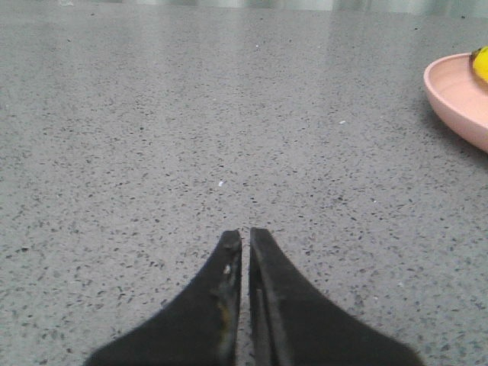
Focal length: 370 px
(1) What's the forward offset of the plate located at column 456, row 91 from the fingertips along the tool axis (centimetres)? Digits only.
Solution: 22.3
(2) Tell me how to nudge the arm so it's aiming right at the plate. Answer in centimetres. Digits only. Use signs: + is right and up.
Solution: 18.2, 2.0
